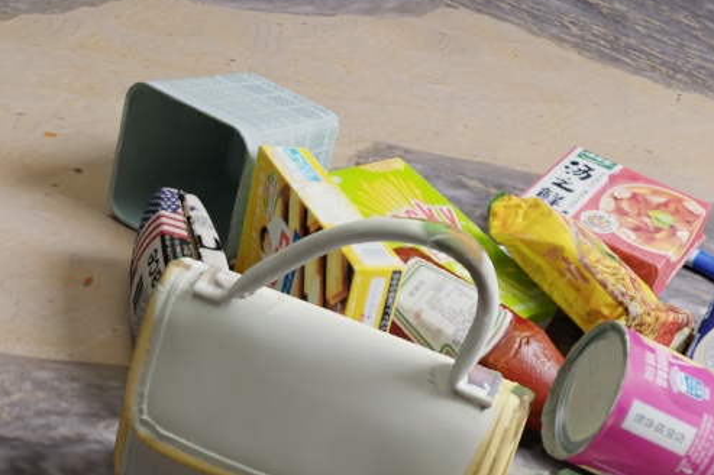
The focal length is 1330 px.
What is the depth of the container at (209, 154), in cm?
82.1
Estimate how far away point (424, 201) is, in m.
0.81
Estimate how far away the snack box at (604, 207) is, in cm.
94.5
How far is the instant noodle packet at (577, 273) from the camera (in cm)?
82.8
